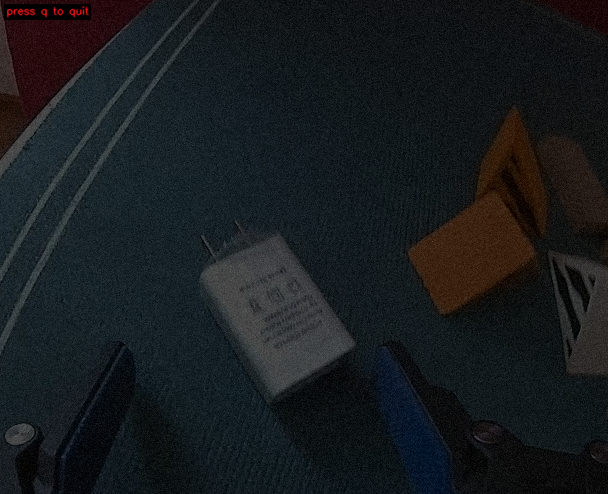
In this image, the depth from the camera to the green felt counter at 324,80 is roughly 220 mm.
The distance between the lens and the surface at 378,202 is 178 mm.
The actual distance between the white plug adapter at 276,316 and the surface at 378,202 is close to 80 mm.
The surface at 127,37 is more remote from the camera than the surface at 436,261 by 65 mm.
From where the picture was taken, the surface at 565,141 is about 207 mm away.
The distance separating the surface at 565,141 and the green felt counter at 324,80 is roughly 143 mm.
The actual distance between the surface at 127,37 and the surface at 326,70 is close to 124 mm.
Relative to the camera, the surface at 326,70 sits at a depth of 226 mm.
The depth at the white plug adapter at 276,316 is 119 mm.
